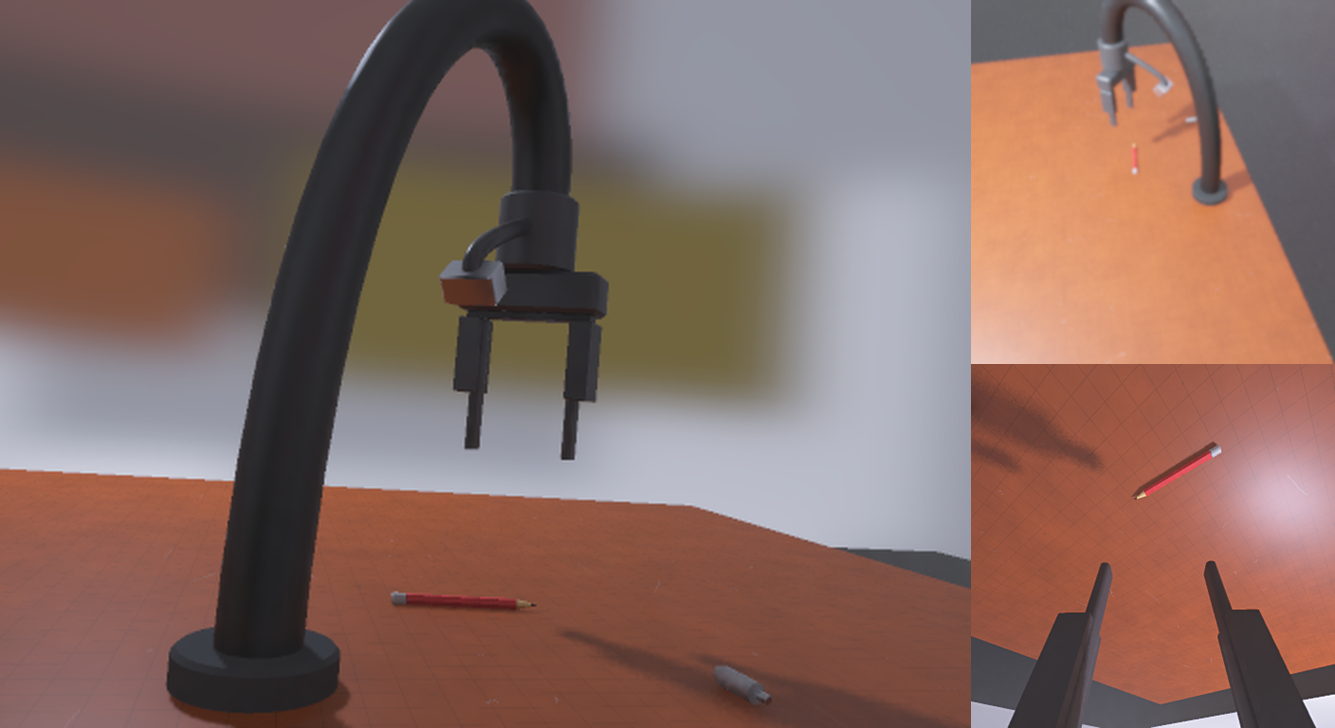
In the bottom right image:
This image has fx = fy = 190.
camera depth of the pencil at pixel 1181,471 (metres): 0.214
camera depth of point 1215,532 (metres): 0.274
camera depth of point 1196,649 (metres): 0.500
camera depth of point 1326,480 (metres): 0.226
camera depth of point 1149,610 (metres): 0.394
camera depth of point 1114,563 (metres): 0.313
